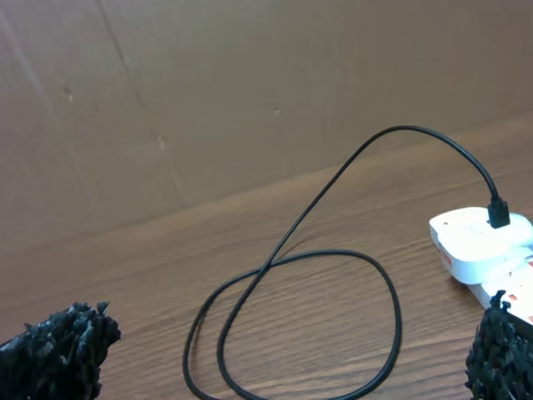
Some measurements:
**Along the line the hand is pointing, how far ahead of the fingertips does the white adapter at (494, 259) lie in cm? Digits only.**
16.6

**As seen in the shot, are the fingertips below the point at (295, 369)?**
no

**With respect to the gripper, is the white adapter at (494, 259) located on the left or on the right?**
right

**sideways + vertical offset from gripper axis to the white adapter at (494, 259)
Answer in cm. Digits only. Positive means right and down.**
[15.0, 9.8]

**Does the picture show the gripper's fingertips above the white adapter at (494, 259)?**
no

